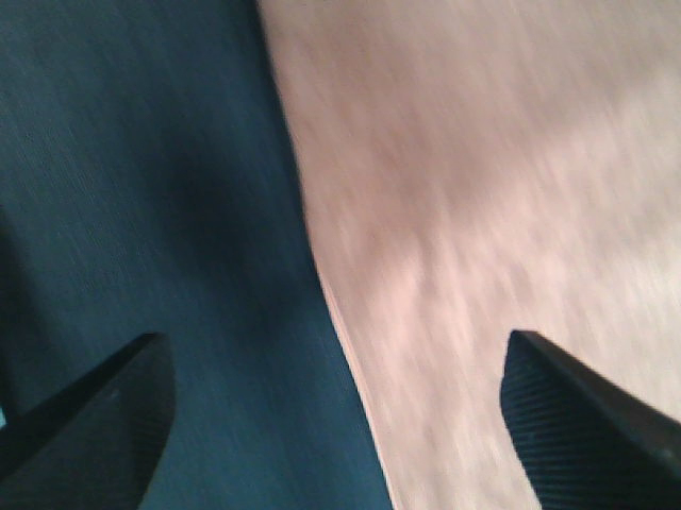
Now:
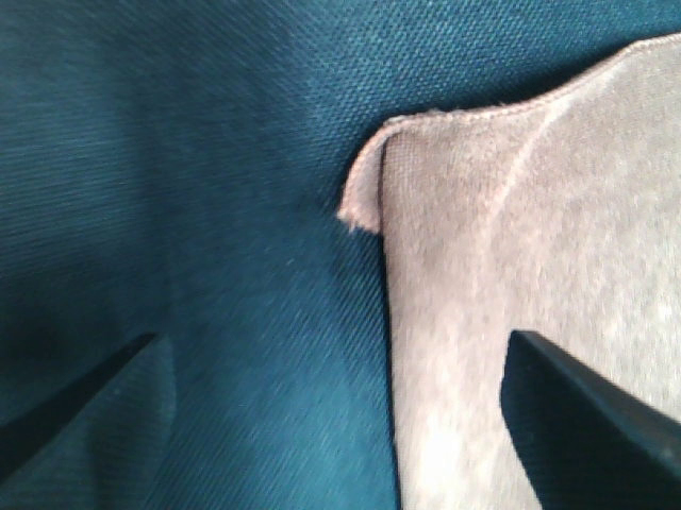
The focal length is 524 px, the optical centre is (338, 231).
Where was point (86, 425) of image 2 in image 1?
on the gripper
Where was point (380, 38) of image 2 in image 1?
out of view
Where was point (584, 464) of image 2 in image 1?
on the gripper
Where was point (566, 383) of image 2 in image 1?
on the gripper
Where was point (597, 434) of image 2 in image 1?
on the gripper
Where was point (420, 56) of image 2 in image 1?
out of view
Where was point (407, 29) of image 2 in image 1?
out of view
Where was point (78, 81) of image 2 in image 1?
out of view
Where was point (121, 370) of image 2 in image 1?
on the gripper
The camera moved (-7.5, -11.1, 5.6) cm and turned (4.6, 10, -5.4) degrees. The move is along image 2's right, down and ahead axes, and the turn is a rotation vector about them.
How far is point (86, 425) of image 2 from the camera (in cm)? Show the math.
Same point in image 1: it moves with the camera, so can't triangulate
Depth by eye ≈ 8.1 cm
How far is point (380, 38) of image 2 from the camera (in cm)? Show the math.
Same point in image 1: out of view, so can't triangulate
Depth by eye ≈ 14.6 cm
